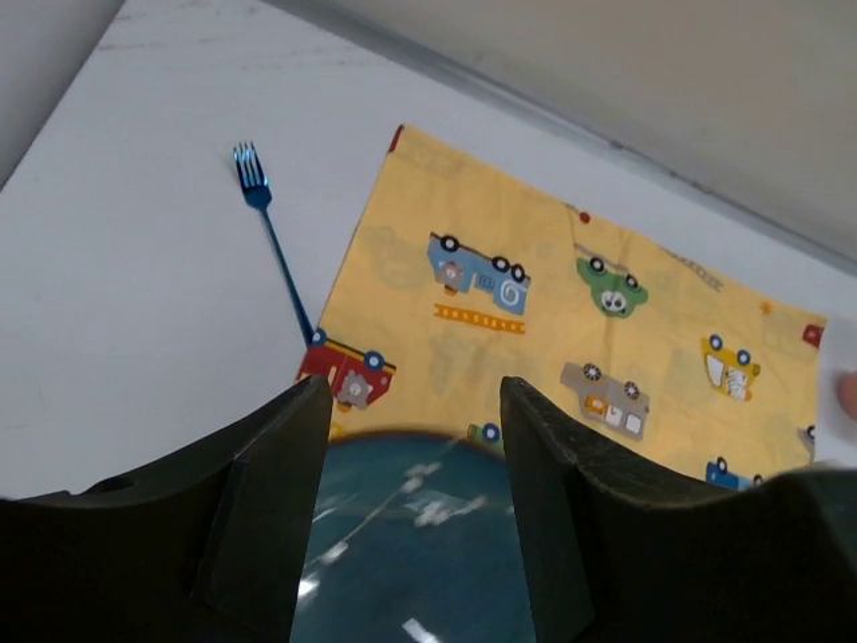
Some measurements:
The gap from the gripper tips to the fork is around 394 millimetres.
